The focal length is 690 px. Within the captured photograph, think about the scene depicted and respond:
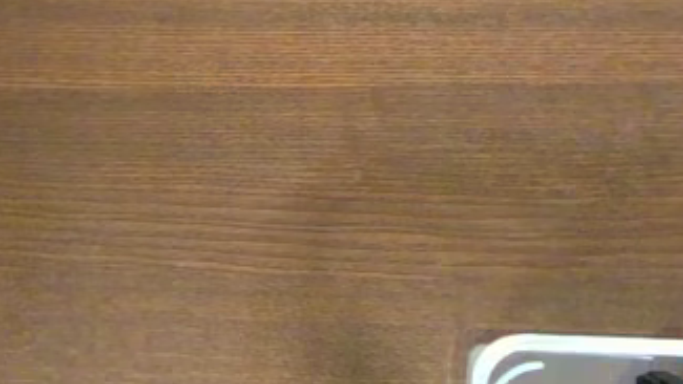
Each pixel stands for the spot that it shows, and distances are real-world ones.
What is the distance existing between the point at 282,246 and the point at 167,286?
67mm

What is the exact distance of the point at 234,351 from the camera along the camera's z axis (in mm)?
365

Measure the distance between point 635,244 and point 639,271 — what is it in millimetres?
14

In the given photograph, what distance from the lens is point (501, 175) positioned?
1.215 feet

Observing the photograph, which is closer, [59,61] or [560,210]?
[560,210]

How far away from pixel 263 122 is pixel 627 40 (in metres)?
0.204

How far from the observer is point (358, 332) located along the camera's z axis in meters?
0.363

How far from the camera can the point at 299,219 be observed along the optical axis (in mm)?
373

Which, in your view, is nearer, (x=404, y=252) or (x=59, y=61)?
(x=404, y=252)

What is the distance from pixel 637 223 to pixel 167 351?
25.8cm

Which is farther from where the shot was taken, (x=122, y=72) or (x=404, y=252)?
(x=122, y=72)

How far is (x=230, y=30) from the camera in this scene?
39.1cm

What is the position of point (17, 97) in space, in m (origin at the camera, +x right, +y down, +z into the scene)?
(-0.192, -0.056, 0.393)

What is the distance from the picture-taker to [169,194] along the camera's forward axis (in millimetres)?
379

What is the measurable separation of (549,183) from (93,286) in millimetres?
255

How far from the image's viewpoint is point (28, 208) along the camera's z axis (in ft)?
1.257

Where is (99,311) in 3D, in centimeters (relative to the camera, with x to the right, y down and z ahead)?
(-13.4, 6.6, 37.2)

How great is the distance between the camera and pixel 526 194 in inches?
14.48

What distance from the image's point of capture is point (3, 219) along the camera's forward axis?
15.09 inches

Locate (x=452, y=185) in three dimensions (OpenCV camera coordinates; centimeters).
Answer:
(5.9, -0.4, 37.1)

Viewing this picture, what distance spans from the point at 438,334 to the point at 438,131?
0.109 metres
